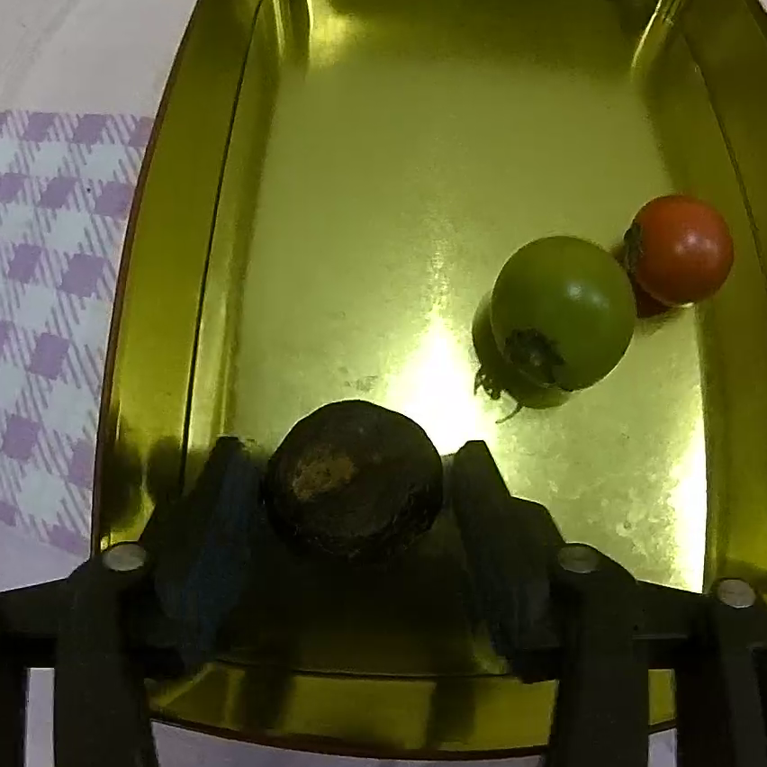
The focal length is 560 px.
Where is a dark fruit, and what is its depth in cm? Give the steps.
Pixel: (355, 479)
Opposite edges: (274, 530), (428, 436)
Apparent size = √((428 − 274)² + (530 − 436)²) = 180 px
True size ≈ 3.8 cm
Distance from the camera = focal length × true size / apparent size = 560 × 3.8 / 180 = 11.8 cm
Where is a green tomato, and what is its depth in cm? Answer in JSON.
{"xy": [567, 311], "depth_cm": 11.2}
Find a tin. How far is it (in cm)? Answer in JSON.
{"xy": [202, 201], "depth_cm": 14.2}
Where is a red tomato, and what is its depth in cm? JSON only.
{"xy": [681, 249], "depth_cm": 12.3}
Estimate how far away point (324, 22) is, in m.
0.184
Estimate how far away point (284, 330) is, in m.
0.147
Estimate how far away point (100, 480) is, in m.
0.089
